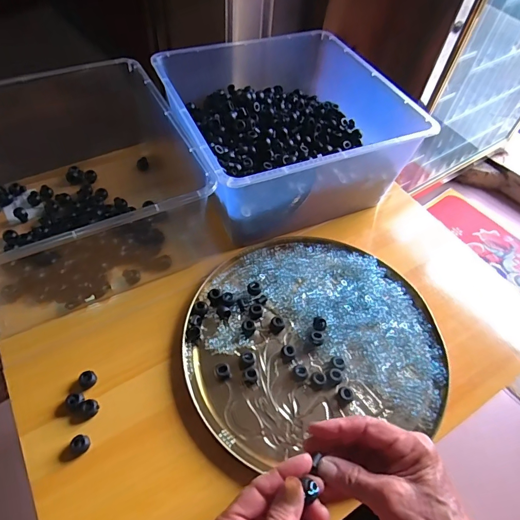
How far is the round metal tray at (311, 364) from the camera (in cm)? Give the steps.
Opposite edges: (181, 357), (447, 357)
True span ≈ 31.7 cm
Span in pixels = 447 - 181 = 266 px
Focal length ≈ 380 px
Distance from the camera = focal length × true span / span in pixels = 380 × 31.7 / 266 = 45.3 cm
